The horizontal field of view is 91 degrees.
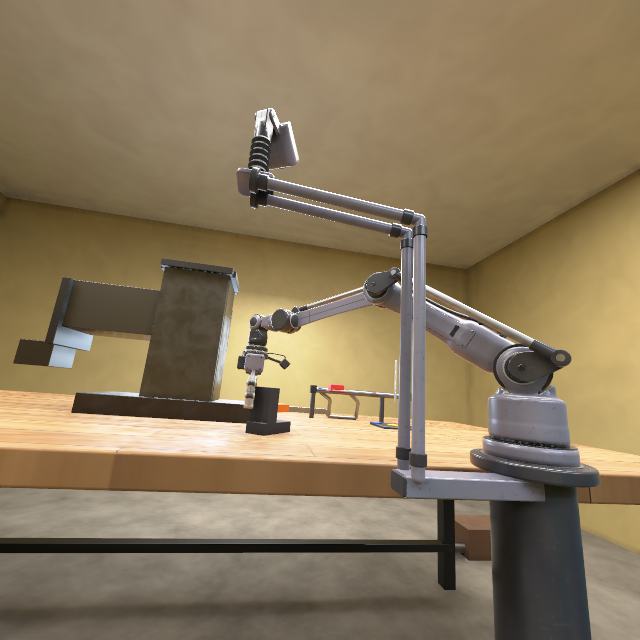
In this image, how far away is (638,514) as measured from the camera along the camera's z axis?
92.46 inches

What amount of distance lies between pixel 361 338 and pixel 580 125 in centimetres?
292.5

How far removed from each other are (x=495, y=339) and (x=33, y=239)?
507.7cm

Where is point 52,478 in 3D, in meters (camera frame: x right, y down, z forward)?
(-0.411, 0.244, 0.482)

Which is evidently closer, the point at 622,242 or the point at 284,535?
the point at 284,535

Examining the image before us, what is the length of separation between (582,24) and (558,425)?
2366 mm

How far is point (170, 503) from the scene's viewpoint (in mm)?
2564

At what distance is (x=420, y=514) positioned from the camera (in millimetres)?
2772

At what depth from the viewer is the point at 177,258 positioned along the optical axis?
4.06 m

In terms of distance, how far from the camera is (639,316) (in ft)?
8.17

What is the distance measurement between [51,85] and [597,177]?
4.44 meters

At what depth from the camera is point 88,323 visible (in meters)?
1.03

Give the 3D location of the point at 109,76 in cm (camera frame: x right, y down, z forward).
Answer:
(-146.6, -169.6, 218.3)

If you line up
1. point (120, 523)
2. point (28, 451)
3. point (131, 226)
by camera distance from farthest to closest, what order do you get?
point (131, 226)
point (120, 523)
point (28, 451)

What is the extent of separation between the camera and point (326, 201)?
490 millimetres

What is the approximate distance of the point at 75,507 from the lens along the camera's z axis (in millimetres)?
2341

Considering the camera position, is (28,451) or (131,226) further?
(131,226)

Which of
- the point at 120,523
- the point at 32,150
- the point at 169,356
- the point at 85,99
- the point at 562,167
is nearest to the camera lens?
the point at 169,356

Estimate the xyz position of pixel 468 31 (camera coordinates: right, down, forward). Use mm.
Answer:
(829, -1611, 1750)

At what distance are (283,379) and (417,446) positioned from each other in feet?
12.02

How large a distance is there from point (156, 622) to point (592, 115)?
3817mm

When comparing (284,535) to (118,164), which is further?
(118,164)

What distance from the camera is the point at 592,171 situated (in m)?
2.69
